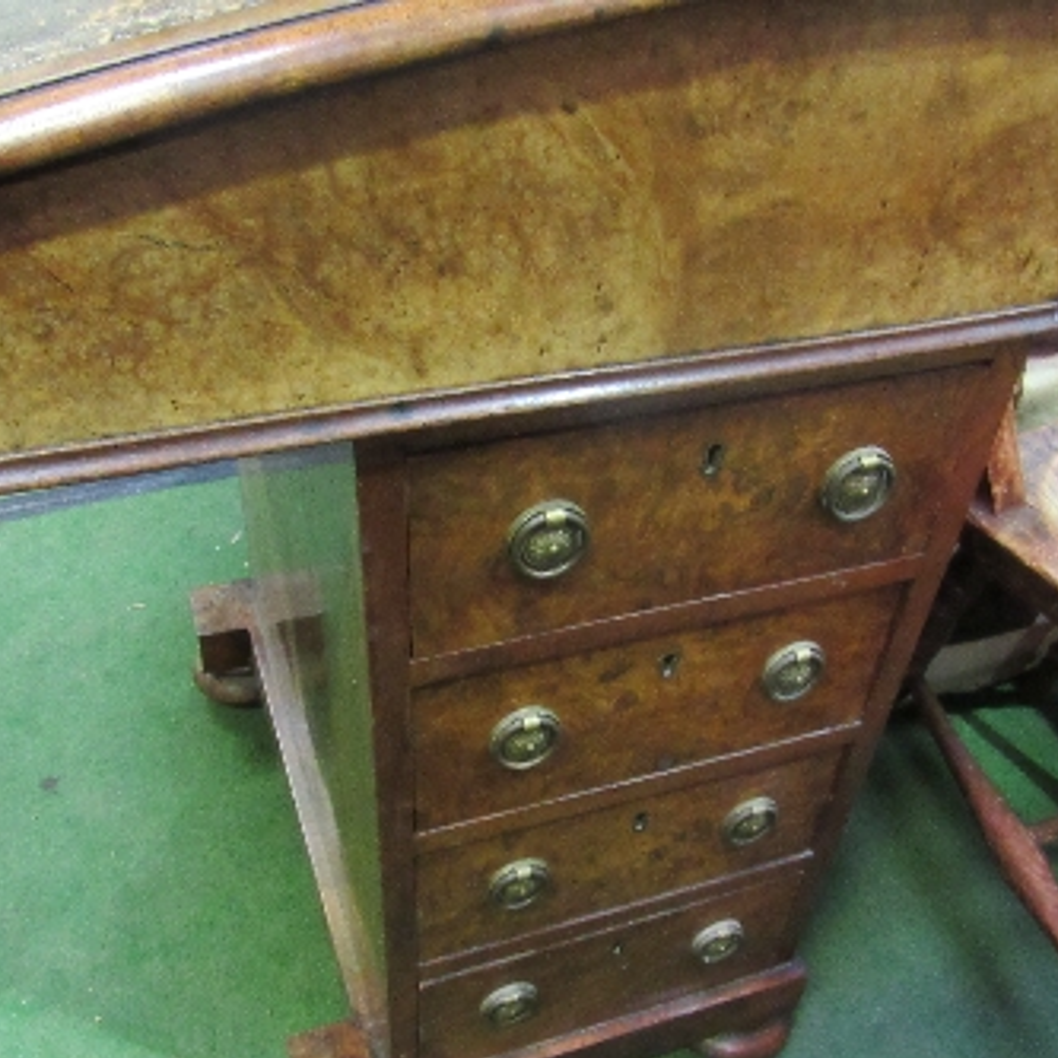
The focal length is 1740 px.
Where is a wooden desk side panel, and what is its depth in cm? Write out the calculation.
Position in the image: (325, 687)
Opposite edges: (293, 459), (382, 1043)
Size in pixels = sqrt((382 - 293)^2 + (1043 - 459)^2) = 591 px
Physical size: about 48.1 cm
Distance from the camera = focal length * physical size / size in pixels = 1740 * 48.1 / 591 = 141.6 cm
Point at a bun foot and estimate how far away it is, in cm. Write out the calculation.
Position in the image: (745, 1046)
Opposite edges: (697, 1053), (789, 1034)
Size in pixels = sqrt((789 - 697)^2 + (1053 - 1034)^2) = 94 px
Physical size: about 8.7 cm
Distance from the camera = focal length * physical size / size in pixels = 1740 * 8.7 / 94 = 161.0 cm
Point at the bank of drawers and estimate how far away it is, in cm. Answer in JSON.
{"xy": [646, 691], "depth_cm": 123.1}
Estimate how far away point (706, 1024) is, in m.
1.57
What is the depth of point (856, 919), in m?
1.77
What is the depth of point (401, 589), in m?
1.09
